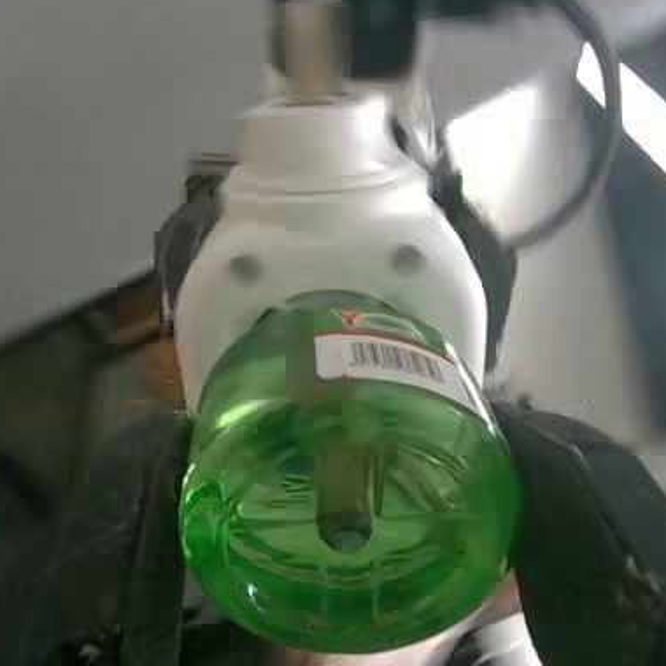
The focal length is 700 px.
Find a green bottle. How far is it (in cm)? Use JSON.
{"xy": [349, 502], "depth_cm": 7.7}
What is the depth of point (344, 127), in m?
0.107
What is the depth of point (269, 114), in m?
0.109
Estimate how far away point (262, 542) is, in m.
0.081
